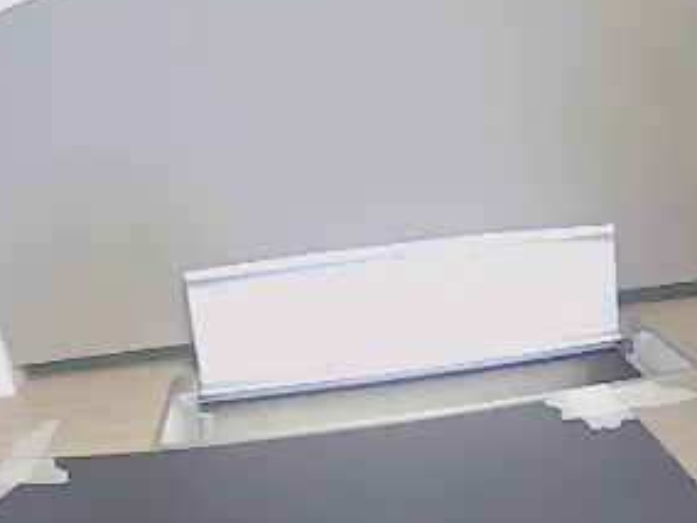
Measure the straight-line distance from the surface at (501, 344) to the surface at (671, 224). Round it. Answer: It's about 7 in.
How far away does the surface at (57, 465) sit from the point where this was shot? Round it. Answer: About 14 in.
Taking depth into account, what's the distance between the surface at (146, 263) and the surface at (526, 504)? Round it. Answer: Estimated: 12 in.
